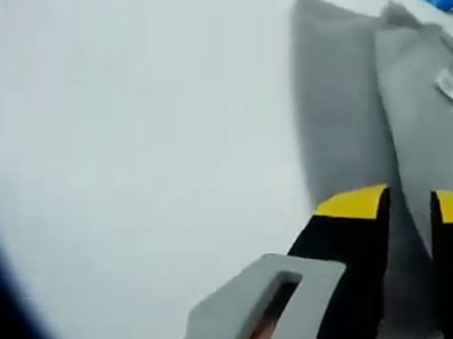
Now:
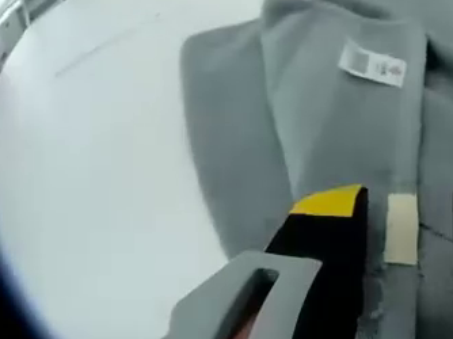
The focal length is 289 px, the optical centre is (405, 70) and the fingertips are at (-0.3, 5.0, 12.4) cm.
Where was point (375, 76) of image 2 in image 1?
out of view
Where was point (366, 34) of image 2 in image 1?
out of view
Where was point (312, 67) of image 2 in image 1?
[417, 73]
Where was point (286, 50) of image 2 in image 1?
[397, 51]
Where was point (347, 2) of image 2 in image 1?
[441, 41]
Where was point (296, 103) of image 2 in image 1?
[403, 92]
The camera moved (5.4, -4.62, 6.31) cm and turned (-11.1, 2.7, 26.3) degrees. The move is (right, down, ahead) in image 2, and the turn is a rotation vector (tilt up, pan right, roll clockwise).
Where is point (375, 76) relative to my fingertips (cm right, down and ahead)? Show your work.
Match in image 1: out of view, so can't triangulate
Depth by eye: about 20.0 cm
Right of the camera = (x - centre x) * depth / focal length = (375 - 405) * 20.0 / 289 = -2.1 cm
Down from the camera = (y - centre y) * depth / focal length = (76 - 70) * 20.0 / 289 = 0.4 cm
Offset = (right, down, depth) - fingertips = (-2.1, 0.4, 20.0) - (-0.3, 5.0, 12.4) = (-1.8, -4.6, 7.6) cm
If I closed now, would that point be between the fingertips? no
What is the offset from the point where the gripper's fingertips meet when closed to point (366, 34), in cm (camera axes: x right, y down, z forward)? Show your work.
Match in image 1: out of view, so can't triangulate
Depth by eye: about 23.6 cm
Right of the camera = (x - centre x) * depth / focal length = (366 - 405) * 23.6 / 289 = -3.2 cm
Down from the camera = (y - centre y) * depth / focal length = (34 - 70) * 23.6 / 289 = -2.9 cm
Offset = (right, down, depth) - fingertips = (-3.2, -2.9, 23.6) - (-0.3, 5.0, 12.4) = (-2.9, -7.9, 11.2) cm
If I closed now, would that point be between the fingertips? no
